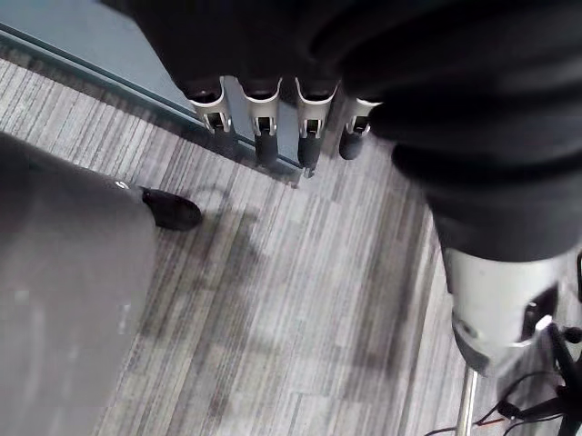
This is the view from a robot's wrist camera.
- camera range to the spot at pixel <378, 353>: 722 mm
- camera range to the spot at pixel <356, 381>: 693 mm
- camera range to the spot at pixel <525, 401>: 922 mm
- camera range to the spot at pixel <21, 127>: 465 mm
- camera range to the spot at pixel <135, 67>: 408 mm
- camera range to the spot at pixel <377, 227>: 733 mm
